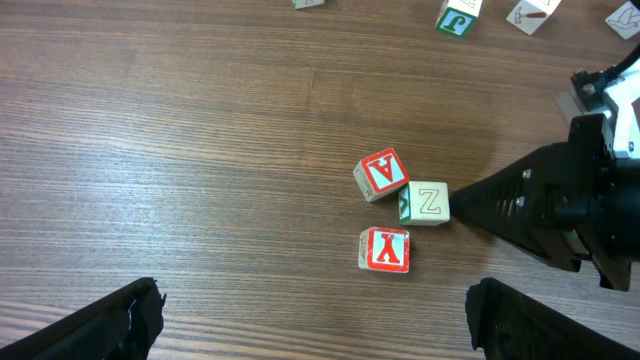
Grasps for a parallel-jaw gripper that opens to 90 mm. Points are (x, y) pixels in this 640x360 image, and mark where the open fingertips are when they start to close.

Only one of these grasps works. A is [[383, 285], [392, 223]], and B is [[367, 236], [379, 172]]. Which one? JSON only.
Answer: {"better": "A", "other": "finger_hits_object"}

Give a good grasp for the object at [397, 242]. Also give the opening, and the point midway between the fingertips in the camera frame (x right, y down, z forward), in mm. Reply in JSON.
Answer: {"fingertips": [[345, 247], [412, 255]], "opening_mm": 53, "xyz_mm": [45, 54, 250]}

